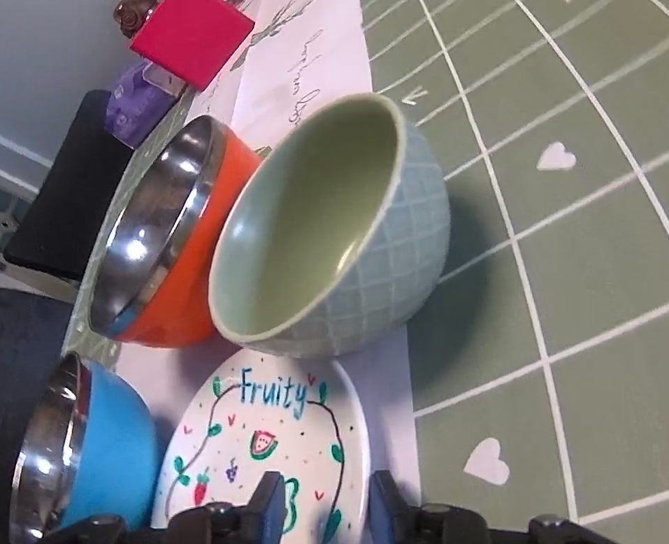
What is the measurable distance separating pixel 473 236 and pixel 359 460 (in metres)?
0.090

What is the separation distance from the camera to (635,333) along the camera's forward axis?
0.126 meters

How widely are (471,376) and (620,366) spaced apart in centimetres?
5.0

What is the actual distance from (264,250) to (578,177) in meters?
0.128

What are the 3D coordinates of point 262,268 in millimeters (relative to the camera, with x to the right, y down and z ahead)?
(-30, -2, 218)

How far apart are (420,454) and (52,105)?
1.275 metres

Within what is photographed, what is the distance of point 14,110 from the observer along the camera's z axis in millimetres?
1098

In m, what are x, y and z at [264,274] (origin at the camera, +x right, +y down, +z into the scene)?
(-0.029, 0.001, 0.217)

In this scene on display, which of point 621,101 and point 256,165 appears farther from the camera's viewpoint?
point 256,165

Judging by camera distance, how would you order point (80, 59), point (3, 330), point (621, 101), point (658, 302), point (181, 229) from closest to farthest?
point (658, 302)
point (621, 101)
point (181, 229)
point (3, 330)
point (80, 59)

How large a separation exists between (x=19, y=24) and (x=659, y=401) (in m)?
1.260

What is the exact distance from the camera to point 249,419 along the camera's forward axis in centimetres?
23.0

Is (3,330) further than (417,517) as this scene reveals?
Yes

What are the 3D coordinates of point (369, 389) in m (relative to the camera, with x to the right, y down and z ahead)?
(0.013, 0.043, 0.192)

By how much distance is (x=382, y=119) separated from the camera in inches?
6.98

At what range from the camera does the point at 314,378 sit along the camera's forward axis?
20.2 cm

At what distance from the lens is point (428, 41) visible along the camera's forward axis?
0.922 ft

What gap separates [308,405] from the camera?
20.1cm

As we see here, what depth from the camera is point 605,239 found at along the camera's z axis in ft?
0.482

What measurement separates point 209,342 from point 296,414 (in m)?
0.117

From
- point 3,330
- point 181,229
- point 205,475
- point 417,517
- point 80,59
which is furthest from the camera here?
point 80,59

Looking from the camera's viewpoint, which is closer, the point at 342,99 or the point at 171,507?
the point at 342,99

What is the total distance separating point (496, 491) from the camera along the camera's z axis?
13.4 cm
